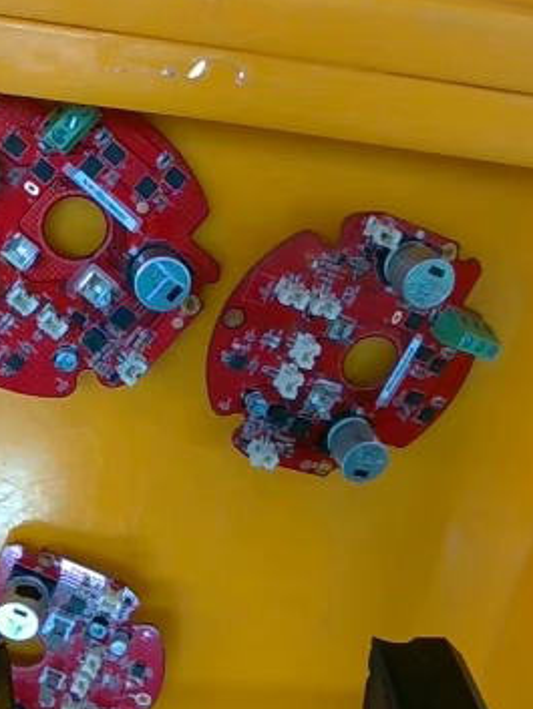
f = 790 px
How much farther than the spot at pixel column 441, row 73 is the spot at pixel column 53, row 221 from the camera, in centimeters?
about 6.2 centimetres
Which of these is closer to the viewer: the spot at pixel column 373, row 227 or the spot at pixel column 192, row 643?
the spot at pixel column 373, row 227
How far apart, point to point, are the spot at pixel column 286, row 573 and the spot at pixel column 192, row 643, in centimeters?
about 4.8 centimetres
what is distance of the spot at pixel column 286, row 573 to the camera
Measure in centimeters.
about 30.3 centimetres
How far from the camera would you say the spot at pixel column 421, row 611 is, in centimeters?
about 32.0 centimetres
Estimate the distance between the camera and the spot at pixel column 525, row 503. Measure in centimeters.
about 30.4 centimetres
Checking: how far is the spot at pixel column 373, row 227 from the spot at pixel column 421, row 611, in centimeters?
about 16.5 centimetres
